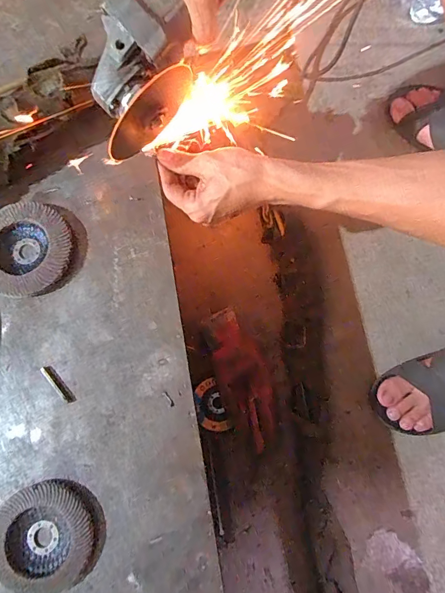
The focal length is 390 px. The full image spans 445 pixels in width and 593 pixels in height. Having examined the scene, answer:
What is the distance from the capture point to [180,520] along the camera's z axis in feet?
1.125

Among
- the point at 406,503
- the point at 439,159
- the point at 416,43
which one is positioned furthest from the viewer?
the point at 416,43

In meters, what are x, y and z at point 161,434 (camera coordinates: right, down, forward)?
(-0.056, 0.129, 0.362)

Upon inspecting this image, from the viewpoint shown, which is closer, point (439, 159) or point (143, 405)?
point (439, 159)

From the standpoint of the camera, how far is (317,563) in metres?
0.464

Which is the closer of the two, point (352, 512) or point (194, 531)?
point (194, 531)

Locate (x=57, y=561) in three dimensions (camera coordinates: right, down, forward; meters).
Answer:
(-0.142, 0.231, 0.339)

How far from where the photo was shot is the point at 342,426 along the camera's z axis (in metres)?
0.520

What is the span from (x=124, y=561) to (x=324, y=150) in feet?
1.926

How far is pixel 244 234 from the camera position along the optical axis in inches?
23.49

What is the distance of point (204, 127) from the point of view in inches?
17.64

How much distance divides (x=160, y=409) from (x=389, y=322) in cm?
35.1

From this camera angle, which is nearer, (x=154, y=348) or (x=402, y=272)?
(x=154, y=348)

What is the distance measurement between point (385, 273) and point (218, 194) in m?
0.308

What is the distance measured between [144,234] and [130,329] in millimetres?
99

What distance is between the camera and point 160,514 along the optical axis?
1.138ft

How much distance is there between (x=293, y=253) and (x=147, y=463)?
1.071 ft

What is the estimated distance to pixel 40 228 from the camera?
412 mm

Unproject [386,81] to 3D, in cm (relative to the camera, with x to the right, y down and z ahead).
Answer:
(26.3, -34.2, 61.9)

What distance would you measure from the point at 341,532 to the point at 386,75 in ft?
2.234

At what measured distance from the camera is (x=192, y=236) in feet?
1.955

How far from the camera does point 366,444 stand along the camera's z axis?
0.513 meters

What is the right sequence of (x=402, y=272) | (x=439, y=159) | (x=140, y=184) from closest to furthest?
(x=439, y=159) < (x=140, y=184) < (x=402, y=272)
